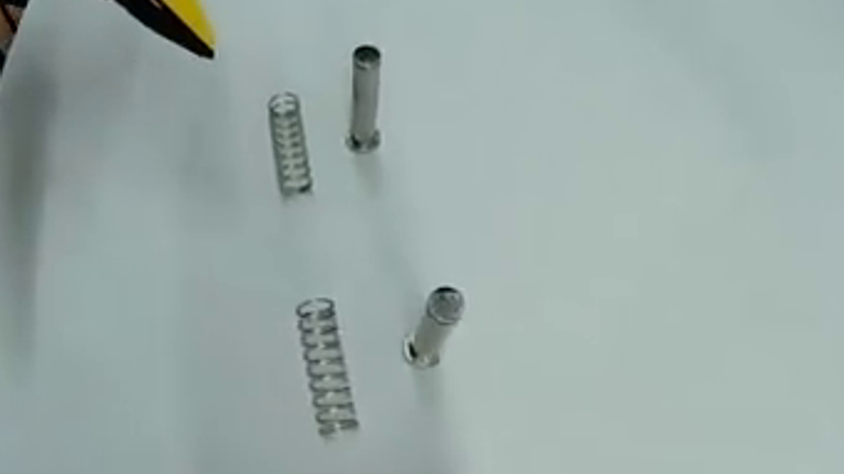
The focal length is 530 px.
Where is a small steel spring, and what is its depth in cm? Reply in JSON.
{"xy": [318, 316], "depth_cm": 21.7}
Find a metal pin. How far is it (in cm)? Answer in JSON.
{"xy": [445, 304], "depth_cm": 16.0}
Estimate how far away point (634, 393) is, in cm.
21.3
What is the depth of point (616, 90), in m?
0.290
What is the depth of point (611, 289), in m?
0.233
